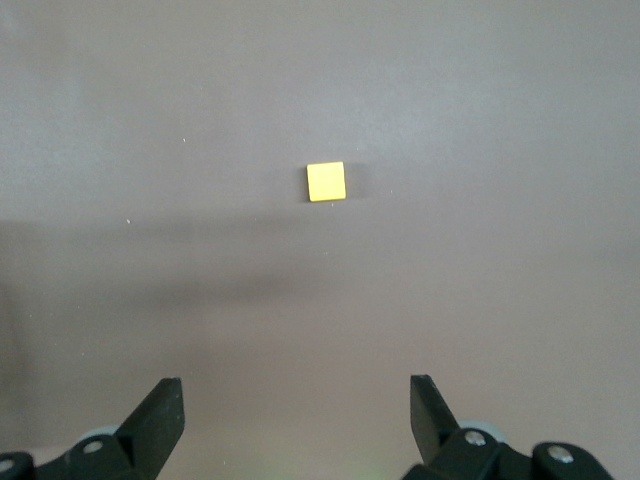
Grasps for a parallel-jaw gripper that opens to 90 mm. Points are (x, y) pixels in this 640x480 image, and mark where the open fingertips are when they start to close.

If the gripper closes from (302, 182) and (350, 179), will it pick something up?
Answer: Yes

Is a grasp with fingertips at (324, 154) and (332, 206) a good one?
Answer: Yes

